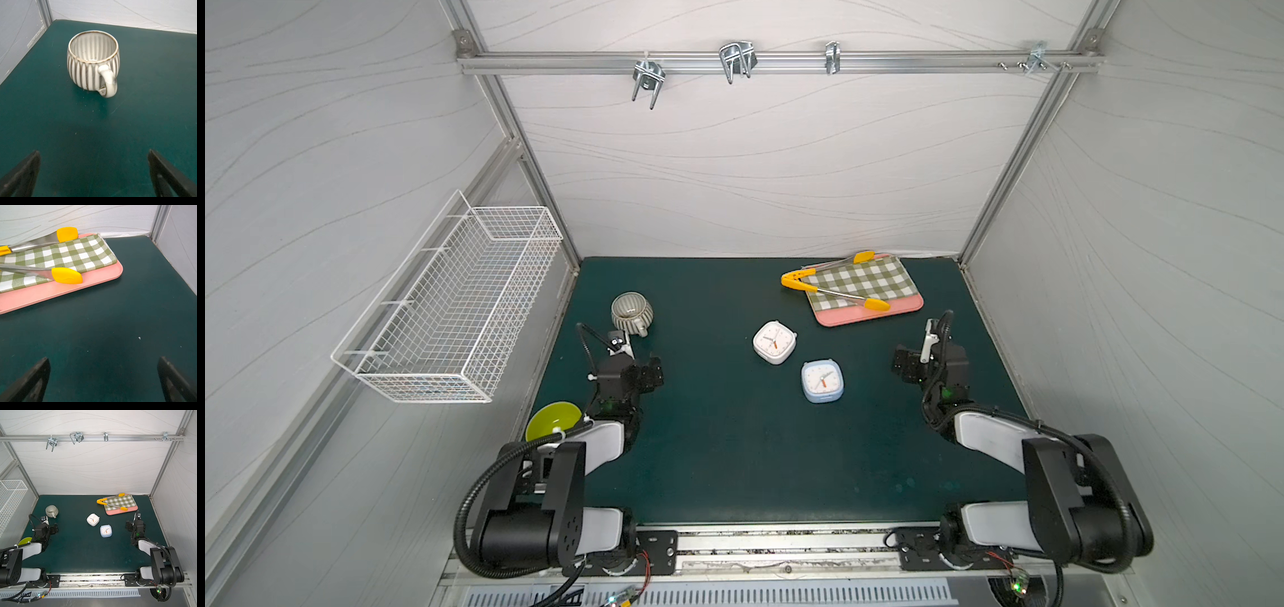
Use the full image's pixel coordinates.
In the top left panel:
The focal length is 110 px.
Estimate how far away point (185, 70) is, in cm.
25.7
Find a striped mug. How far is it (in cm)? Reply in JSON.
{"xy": [92, 63], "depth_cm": 16.6}
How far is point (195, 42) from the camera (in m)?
0.324
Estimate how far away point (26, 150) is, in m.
0.166
